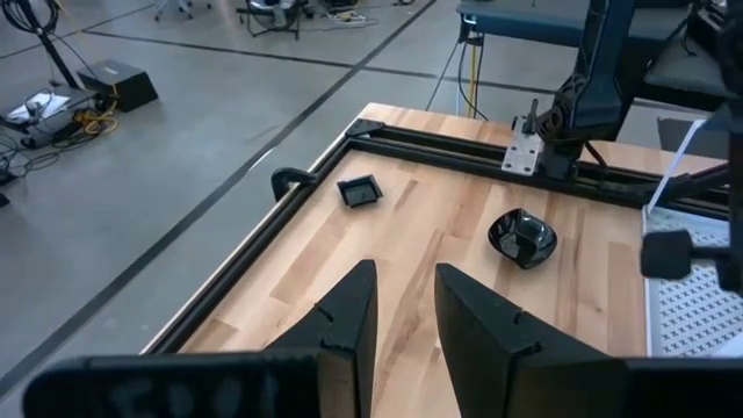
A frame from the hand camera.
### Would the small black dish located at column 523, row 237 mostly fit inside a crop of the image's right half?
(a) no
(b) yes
b

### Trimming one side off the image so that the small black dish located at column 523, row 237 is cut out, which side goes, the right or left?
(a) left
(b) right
b

